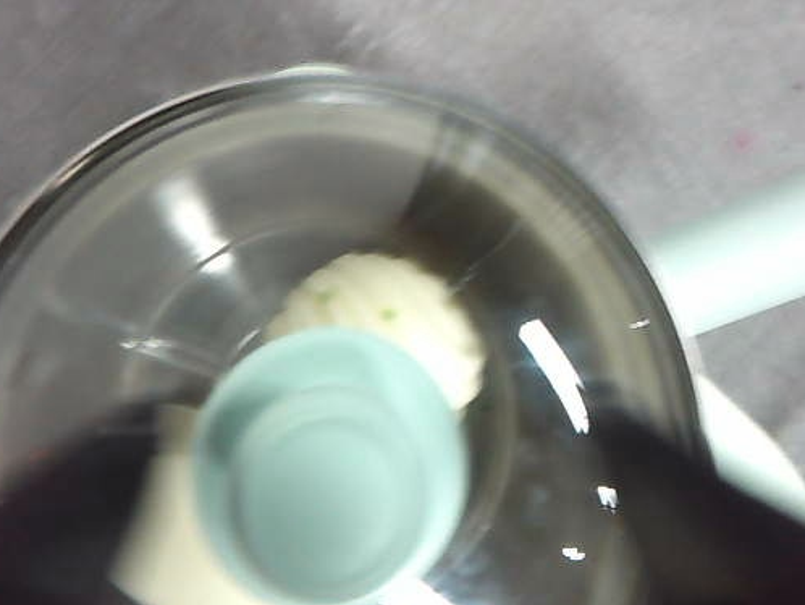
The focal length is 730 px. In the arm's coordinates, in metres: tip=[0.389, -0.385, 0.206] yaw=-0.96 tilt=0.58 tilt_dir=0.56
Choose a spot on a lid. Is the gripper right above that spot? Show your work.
Lid: pixel (270, 211)
Where the gripper would land: (383, 408)
Error right in the picture: about -0.023 m
Error up in the picture: about 0.043 m
Picture right, in the arm's axes = (cos(yaw), sin(yaw)) = (cos(-0.96), sin(-0.96)) = (0.574, -0.819)
Picture up, in the arm's axes = (-sin(yaw), cos(yaw)) = (0.819, 0.574)
Move = error right * picture right + error up * picture up = -0.023 * (0.574, -0.819) + 0.043 * (0.819, 0.574) = (0.022, 0.044) m
New position = tip + move = (0.389, -0.385) + (0.022, 0.044) = (0.411, -0.341) m
Length of the move = sqrt(0.022^2 + 0.044^2) = 0.049 m
Lined up (within 0.02 m)? 0.049 >= 0.02, so no
